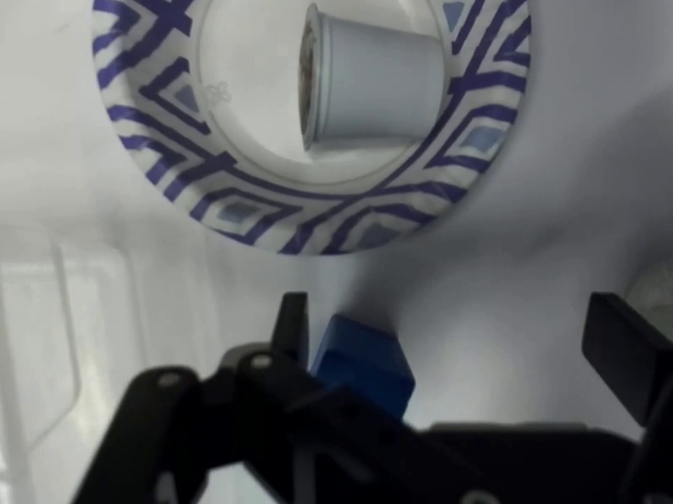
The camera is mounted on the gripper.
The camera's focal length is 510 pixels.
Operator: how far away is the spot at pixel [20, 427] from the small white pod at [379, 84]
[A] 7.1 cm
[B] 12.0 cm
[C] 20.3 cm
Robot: C
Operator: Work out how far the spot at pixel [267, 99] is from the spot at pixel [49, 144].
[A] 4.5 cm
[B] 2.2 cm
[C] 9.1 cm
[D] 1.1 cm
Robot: C
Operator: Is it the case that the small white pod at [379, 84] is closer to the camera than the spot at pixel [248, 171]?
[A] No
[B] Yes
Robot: B
